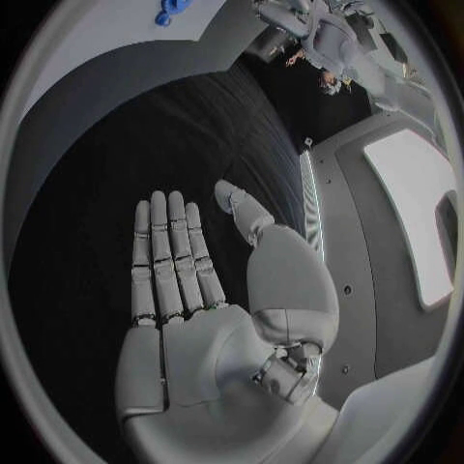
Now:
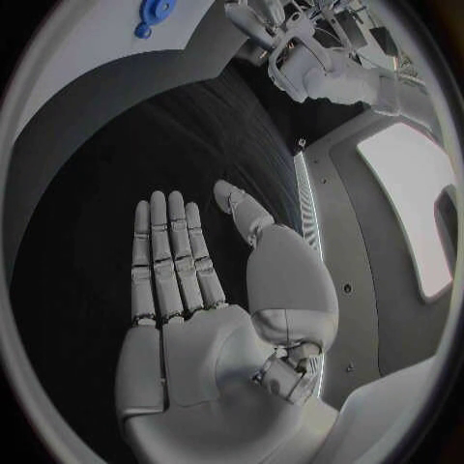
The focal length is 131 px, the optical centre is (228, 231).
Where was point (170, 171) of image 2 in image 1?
[177, 160]
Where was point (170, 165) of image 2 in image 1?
[178, 155]
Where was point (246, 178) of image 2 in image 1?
[252, 172]
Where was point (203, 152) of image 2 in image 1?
[210, 144]
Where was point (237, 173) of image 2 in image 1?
[243, 167]
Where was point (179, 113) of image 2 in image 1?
[187, 104]
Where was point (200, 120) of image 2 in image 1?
[208, 112]
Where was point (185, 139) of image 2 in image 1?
[192, 130]
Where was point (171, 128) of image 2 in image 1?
[179, 118]
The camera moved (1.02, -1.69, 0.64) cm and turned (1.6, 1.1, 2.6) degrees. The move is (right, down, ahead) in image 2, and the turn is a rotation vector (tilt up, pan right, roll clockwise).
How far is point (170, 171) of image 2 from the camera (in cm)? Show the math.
Same point in image 1: (177, 160)
Lens distortion: too large to triangulate
Estimated depth ≈ 58.2 cm
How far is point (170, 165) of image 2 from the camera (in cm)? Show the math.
Same point in image 1: (178, 155)
Lens distortion: too large to triangulate
Estimated depth ≈ 58.6 cm
